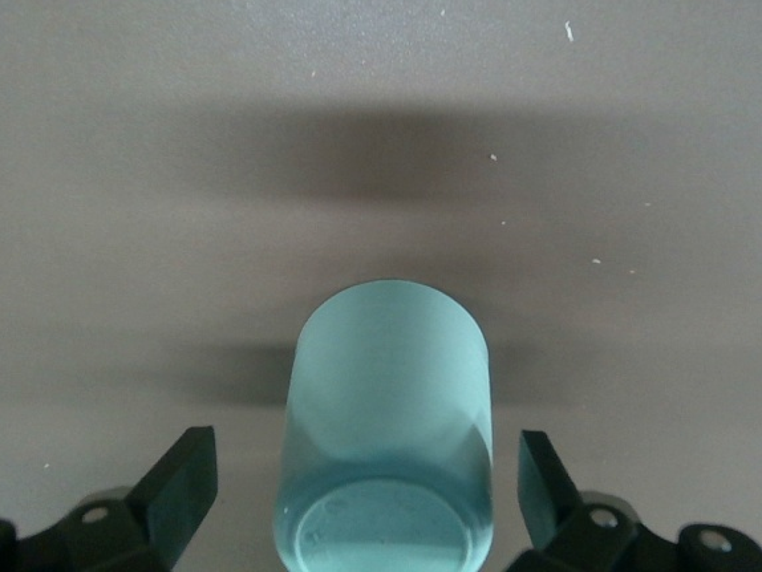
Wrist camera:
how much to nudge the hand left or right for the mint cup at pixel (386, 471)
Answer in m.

It's 0.006 m right.

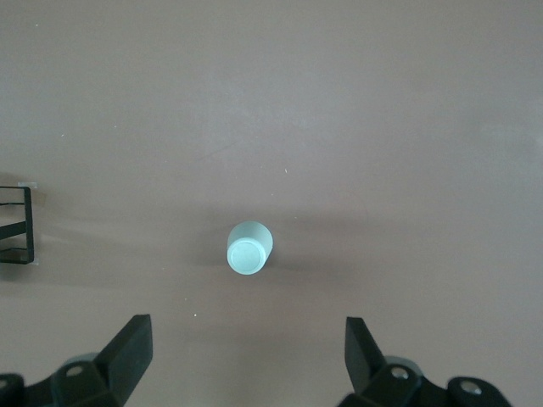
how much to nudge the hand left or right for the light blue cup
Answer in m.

It's 0.020 m left.

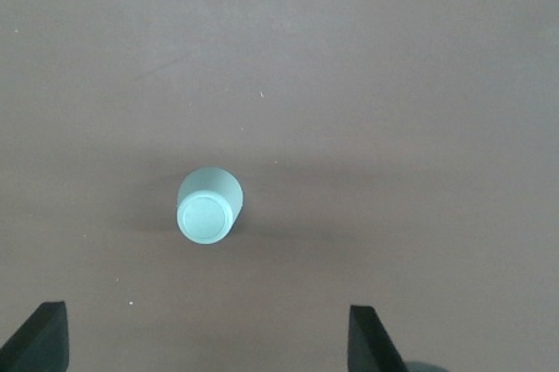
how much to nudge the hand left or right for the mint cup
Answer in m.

It's 0.021 m left.

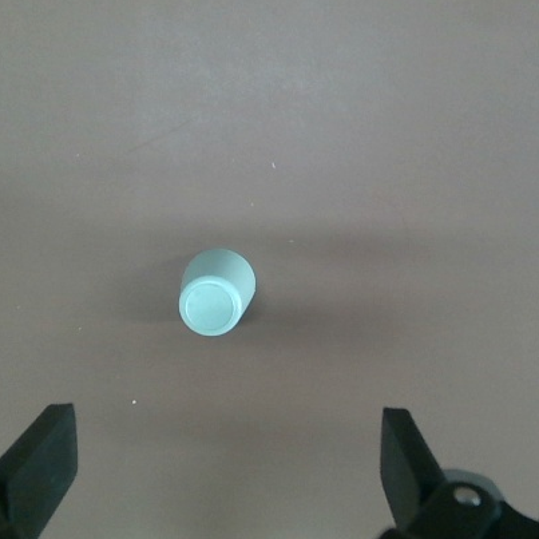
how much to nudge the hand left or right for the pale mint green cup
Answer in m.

It's 0.030 m left.

